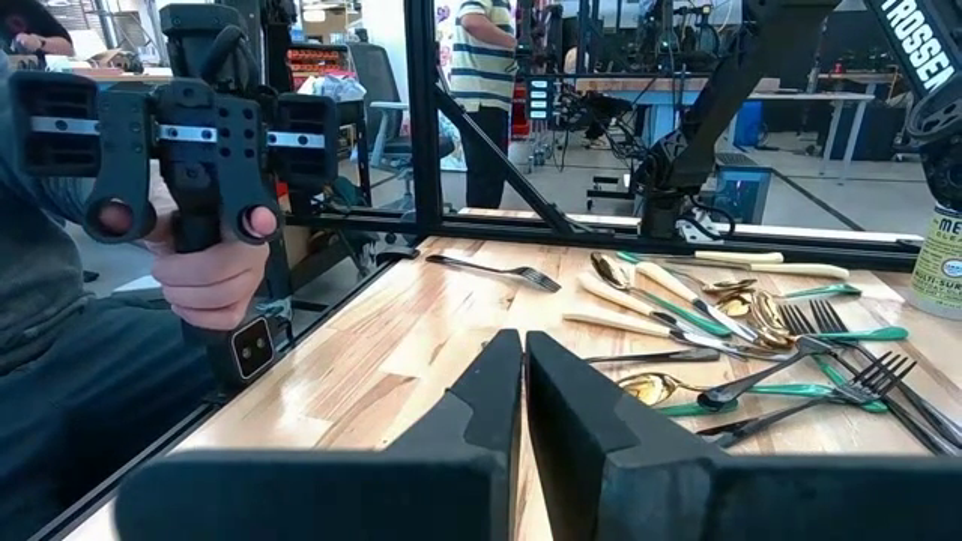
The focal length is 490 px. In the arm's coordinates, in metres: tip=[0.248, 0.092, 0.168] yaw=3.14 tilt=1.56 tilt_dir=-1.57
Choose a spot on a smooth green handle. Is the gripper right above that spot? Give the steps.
Smooth green handle: at (839, 380)
Going straight down, the gripper lands: below the picture
Error right in the picture ≈ 0.285 m
Error up in the picture ≈ 0.251 m
Picture right, in the arm's axes = (cos(yaw), sin(yaw)) = (cos(3.14), sin(3.14)) = (-1.000, 0.002)
Picture up, in the arm's axes = (-sin(yaw), cos(yaw)) = (-0.002, -1.000)
Move = error right × picture right + error up × picture up = 0.285 × (-1.000, 0.002) + 0.251 × (-0.002, -1.000) = (-0.286, -0.250) m
New position = tip + move = (0.248, 0.092) + (-0.286, -0.250) = (-0.038, -0.158) m
Length of the move = √((-0.286)² + (-0.250)²) = 0.380 m
Lined up (within 0.02 m)? 0.380 ≥ 0.02, so no
